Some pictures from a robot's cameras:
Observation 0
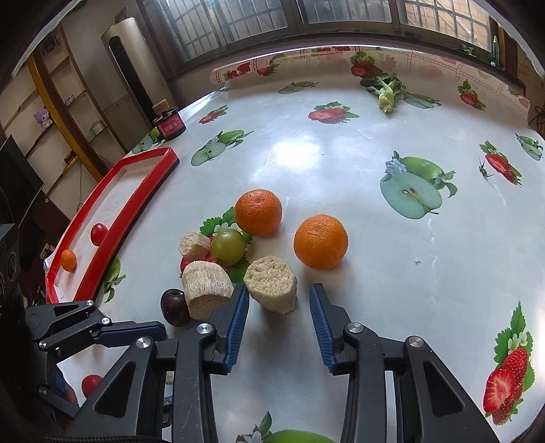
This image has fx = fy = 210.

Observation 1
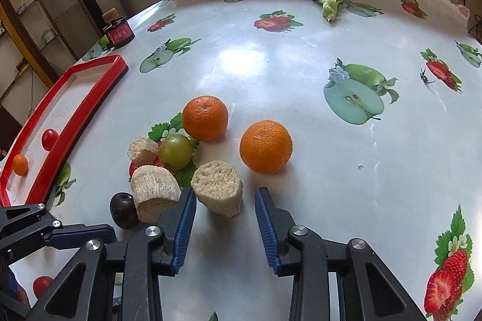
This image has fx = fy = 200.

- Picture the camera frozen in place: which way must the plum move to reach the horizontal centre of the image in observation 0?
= right
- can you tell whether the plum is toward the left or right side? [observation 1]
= left
